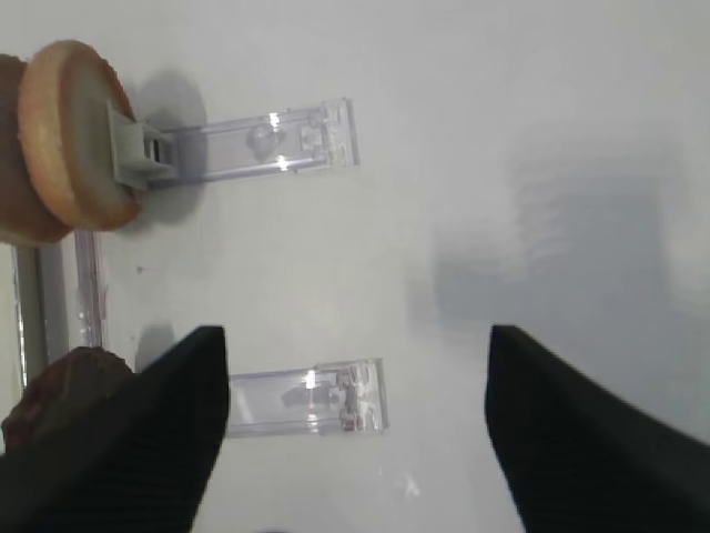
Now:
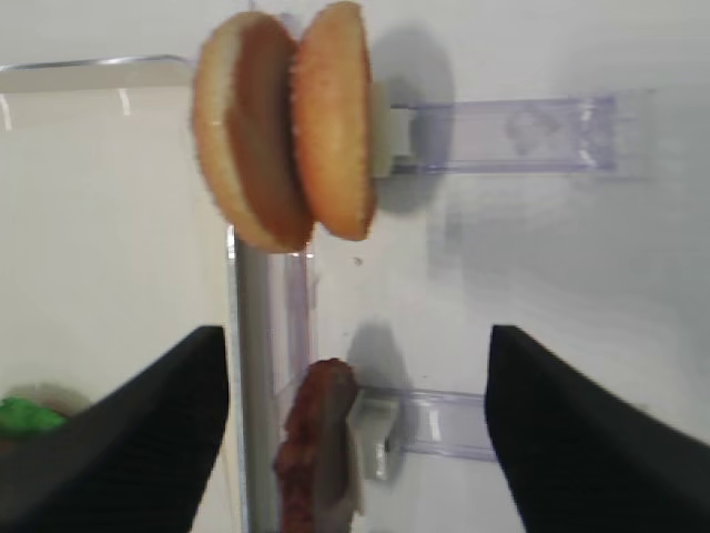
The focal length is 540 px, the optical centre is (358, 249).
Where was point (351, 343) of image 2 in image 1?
[137, 346]
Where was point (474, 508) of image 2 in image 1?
[261, 487]
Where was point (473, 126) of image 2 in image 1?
[221, 142]
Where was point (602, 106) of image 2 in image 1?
[315, 114]
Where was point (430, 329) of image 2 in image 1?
[207, 321]
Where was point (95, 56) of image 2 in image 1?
out of view
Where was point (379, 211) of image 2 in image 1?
[154, 222]
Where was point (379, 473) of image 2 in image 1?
hidden
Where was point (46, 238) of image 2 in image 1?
out of view
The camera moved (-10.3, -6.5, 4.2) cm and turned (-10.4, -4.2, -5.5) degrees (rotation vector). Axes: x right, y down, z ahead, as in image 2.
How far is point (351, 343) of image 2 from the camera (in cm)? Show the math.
In image 1: (137, 346)
Lens distortion: small
Without the rotation = (137, 346) rotated by (10.4, 4.2, 5.5) degrees = (181, 227)
Disparity in x = 181 - 351 = -170 px
Pixels from centre = 181 - 358 = -177 px
Depth = (focal length * move right - pixels from centre * move ahead) / disparity = (540 * (-10.3) - (-177) * 4.2) / (-170) = (-5562 - (-743.4)) / (-170) = -4818.6 / (-170) = 28.3 cm
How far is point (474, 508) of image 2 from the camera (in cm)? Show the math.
In image 1: (261, 487)
Lens distortion: small
Without the rotation = (261, 487) rotated by (10.4, 4.2, 5.5) degrees = (290, 368)
Disparity in x = 290 - 474 = -184 px
Pixels from centre = 290 - 358 = -68 px
Depth = (focal length * move right - pixels from centre * move ahead) / disparity = (540 * (-10.3) - (-68) * 4.2) / (-184) = (-5562 - (-285.6)) / (-184) = -5276.4 / (-184) = 28.7 cm
